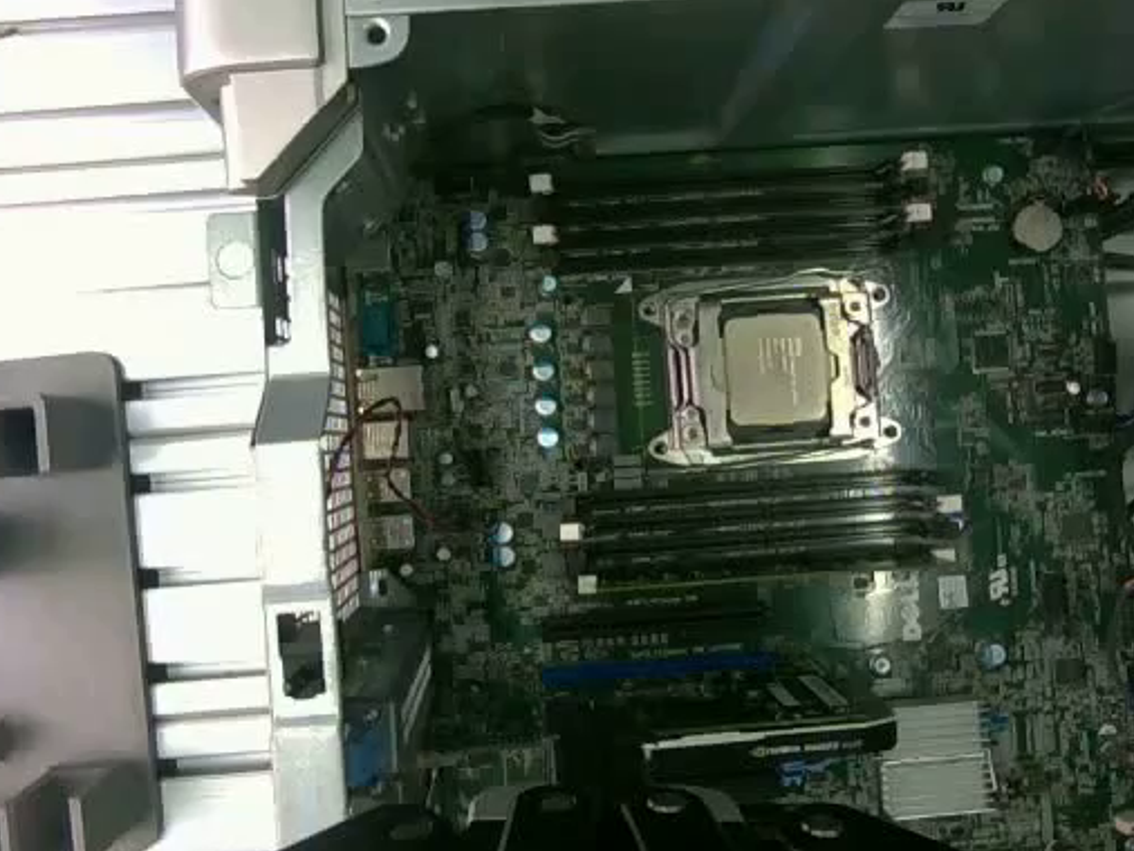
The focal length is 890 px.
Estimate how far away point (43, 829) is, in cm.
33.4
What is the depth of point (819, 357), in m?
0.353
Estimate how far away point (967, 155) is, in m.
0.364
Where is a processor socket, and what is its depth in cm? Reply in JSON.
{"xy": [774, 368], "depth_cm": 35.2}
